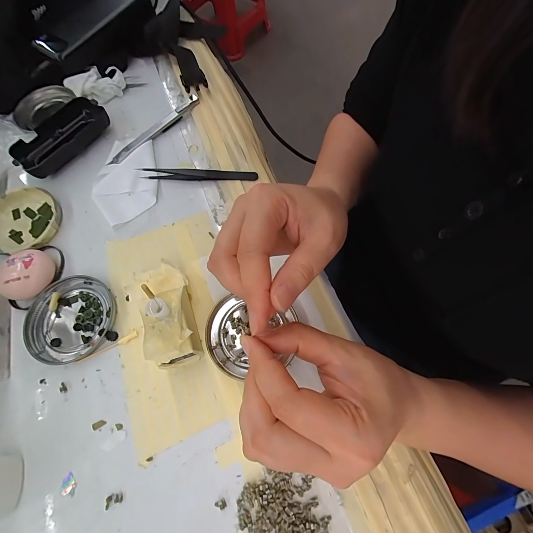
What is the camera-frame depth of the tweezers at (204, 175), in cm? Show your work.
Edges: (141, 171), (257, 173)
Real size across the view: about 12.7 cm
Size in pixels = sqrt((257 - 141)^2 + (173 - 171)^2) = 116 px
Focal length: about 270 px
Distance = focal length * real size / size in pixels = 270 * 12.7 / 116 = 29.6 cm
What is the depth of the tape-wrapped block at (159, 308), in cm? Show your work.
Edges: (161, 262), (188, 360)
Real size across the view: about 8.7 cm
Size in pixels = sqrt((188 - 161)^2 + (360 - 262)^2) = 102 px
Distance = focal length * real size / size in pixels = 270 * 8.7 / 102 = 23.0 cm
